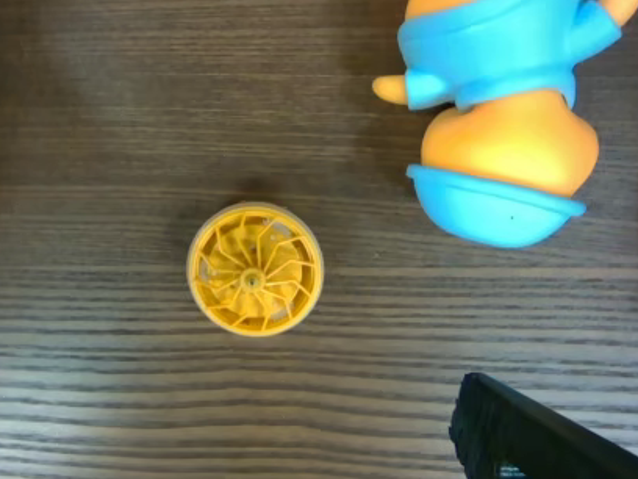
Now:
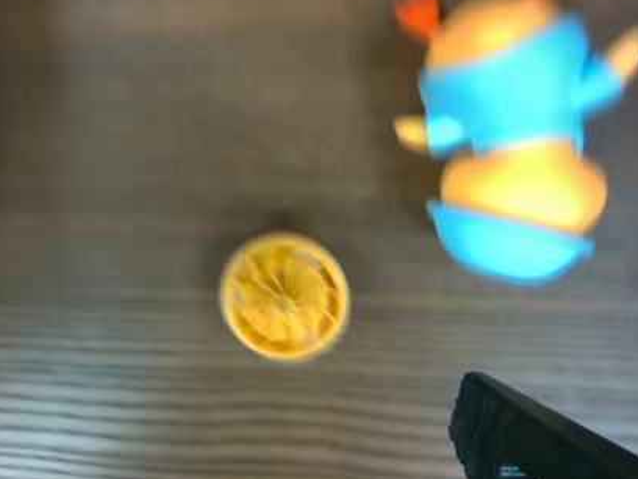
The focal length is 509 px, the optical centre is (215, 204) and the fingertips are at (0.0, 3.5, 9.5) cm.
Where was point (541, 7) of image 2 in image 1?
out of view
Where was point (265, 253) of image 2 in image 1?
[235, 225]
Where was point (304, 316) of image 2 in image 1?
[277, 292]
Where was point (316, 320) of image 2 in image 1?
[290, 295]
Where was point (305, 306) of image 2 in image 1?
[278, 280]
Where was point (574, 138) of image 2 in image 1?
[565, 91]
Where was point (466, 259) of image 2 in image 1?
[448, 226]
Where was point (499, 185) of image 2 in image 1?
[484, 145]
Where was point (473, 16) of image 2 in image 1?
out of view
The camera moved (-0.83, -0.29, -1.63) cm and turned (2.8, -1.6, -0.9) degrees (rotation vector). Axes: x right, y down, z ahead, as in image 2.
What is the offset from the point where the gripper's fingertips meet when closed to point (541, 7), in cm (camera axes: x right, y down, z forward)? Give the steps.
Same point in image 1: out of view, so can't triangulate
Estimated depth ≈ 16.3 cm
Right of the camera ≈ 10.6 cm
Down from the camera ≈ -6.4 cm
From the fingertips = (right, down, depth) − fingertips = (10.6, -6.4, 16.3) − (0.0, 3.5, 9.5) = (10.6, -9.9, 6.8) cm
Between the fingers? no
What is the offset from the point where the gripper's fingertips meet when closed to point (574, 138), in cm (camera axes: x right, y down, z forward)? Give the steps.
Same point in image 1: (565, 91)
Lens distortion: small
With the camera's turn undone = (565, 91) rotated by (-2.8, 1.6, 0.9) degrees = (584, 121)
Parallax in y = 121 − 138 = -17 px
Pixels from centre = 121 − 204 = -83 px
Depth = (focal length × move down − pixels from centre × move ahead) / parallax = (509 × (-0.29) − (-83) × (-1.63)) / (-17) = (-147.61 − 135.29) / (-17) = -282.9 / (-17) = 16.6 cm
Right of the camera = (x − centre x) × depth / focal length = (574 − 215) × 16.6 / 509 = 11.7 cm
Down from the camera = (y − centre y) × depth / focal length = (138 − 204) × 16.6 / 509 = -2.2 cm
From the fingertips = (right, down, depth) − fingertips = (11.7, -2.2, 16.6) − (0.0, 3.5, 9.5) = (11.7, -5.7, 7.1) cm
Between the fingers? no
